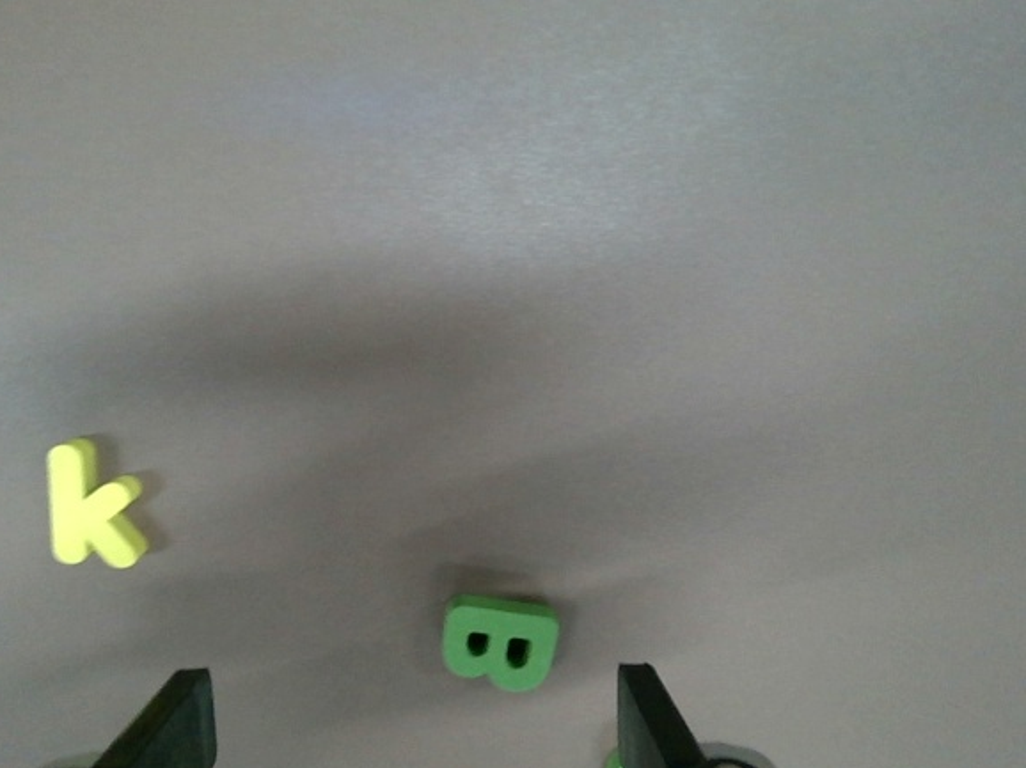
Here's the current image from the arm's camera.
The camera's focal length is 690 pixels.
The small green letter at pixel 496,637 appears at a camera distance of 19.1 centimeters.
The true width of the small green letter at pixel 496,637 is 3.2 centimeters.
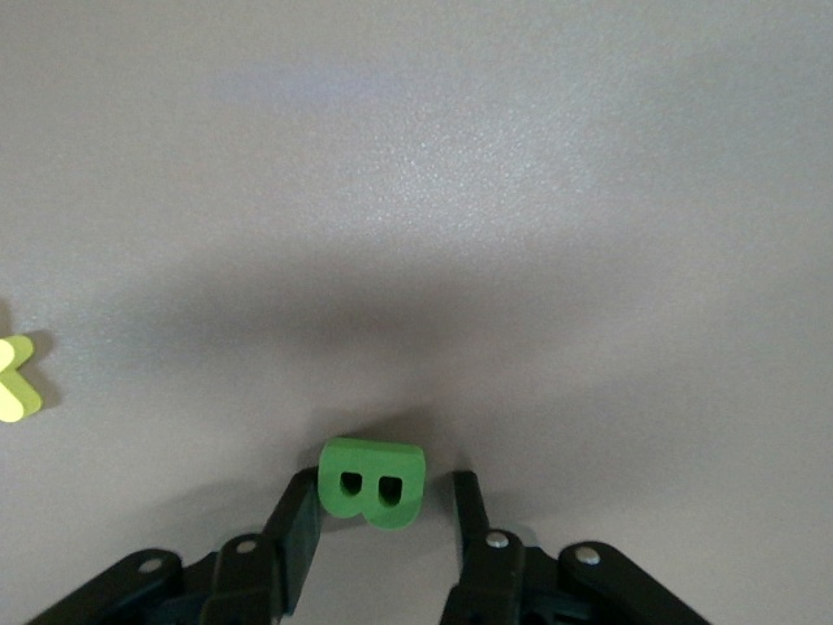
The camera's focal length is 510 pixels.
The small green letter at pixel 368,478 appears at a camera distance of 14.5 centimeters.
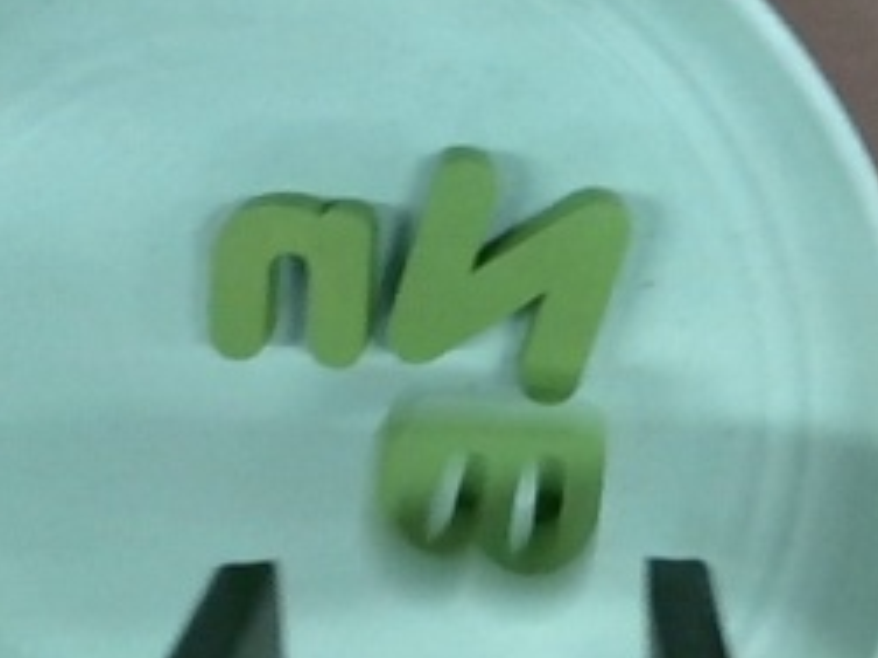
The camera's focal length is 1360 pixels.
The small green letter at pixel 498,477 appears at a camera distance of 20.5 centimeters.
